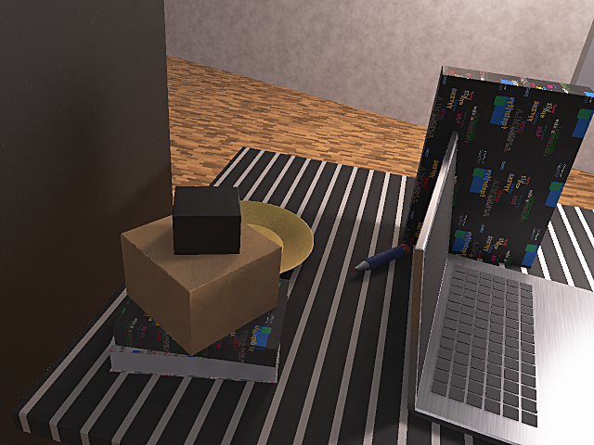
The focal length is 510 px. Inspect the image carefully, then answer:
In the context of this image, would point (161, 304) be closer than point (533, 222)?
Yes

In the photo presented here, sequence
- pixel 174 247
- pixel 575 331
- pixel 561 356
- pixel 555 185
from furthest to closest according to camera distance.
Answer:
pixel 555 185 > pixel 575 331 > pixel 561 356 > pixel 174 247

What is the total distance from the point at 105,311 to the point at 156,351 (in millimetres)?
131

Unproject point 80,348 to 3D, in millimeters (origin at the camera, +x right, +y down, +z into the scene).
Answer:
(-248, 144, 588)

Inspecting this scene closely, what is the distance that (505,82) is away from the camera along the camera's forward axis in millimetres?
687

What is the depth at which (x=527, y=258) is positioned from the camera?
2.622 ft

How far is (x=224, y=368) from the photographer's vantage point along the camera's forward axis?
1.839 feet

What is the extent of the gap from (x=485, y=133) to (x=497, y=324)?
264mm

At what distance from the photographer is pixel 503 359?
2.021 ft

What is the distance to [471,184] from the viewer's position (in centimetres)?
76.2

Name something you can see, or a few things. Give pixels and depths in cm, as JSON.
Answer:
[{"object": "marker", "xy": [382, 258], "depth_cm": 77.0}, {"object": "box", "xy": [206, 221], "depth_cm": 50.1}, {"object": "laptop", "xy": [496, 342], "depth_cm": 63.9}]

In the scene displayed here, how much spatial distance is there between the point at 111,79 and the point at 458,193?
24.01 inches

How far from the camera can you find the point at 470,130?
0.723m

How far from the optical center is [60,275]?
2.798 feet

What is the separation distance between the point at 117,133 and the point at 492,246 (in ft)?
2.227

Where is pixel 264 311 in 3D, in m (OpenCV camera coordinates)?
(-0.037, 0.099, 0.575)

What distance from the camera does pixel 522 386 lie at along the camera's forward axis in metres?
0.581

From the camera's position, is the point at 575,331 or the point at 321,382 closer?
the point at 321,382
